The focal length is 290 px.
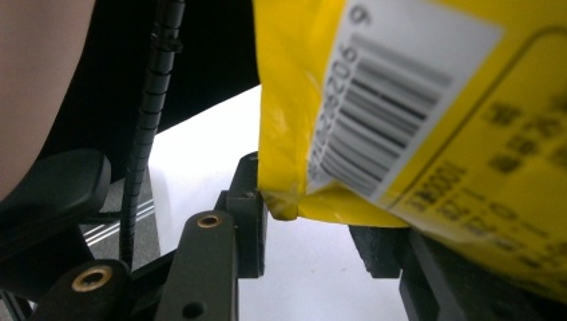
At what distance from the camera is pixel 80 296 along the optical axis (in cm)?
5.5

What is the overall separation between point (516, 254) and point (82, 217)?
27.4cm

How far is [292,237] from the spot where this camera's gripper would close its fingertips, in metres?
0.13

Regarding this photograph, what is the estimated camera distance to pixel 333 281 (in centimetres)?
20.2

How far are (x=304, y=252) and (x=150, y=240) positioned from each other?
1067mm

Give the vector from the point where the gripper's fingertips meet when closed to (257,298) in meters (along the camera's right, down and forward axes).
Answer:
(-0.027, 0.093, 0.096)

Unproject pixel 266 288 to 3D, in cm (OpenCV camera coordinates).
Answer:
(-1.2, 9.3, 21.1)

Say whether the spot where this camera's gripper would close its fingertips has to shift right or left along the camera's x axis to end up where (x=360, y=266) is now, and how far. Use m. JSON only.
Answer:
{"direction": "right", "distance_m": 0.045}

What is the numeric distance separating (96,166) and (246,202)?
0.790 feet

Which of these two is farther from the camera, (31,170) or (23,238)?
(31,170)

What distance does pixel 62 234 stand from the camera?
0.885 feet

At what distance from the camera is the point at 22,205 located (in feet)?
0.76

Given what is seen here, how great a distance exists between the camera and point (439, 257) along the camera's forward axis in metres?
0.06

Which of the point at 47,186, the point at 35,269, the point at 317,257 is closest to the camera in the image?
the point at 317,257

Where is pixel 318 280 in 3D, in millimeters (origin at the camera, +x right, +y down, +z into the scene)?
(25, 85, 205)

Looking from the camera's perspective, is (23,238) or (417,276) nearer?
(417,276)

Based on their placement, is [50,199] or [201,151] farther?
[201,151]

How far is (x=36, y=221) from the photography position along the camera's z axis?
0.22 m

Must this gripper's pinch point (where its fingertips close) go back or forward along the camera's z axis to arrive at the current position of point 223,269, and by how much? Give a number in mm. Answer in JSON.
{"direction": "back", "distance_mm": 54}

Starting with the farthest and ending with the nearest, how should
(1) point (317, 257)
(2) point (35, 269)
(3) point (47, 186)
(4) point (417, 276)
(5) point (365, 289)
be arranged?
(2) point (35, 269) > (3) point (47, 186) > (1) point (317, 257) > (5) point (365, 289) > (4) point (417, 276)

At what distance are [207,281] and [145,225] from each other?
126.5 centimetres

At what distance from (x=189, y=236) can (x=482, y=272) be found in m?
0.06

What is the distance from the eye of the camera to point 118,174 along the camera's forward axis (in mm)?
1059

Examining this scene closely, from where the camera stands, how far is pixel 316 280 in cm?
20.5

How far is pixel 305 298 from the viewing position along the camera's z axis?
0.20m

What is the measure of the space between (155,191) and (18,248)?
4.56 inches

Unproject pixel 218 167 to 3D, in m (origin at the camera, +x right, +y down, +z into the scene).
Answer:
(-0.068, 0.008, 0.308)
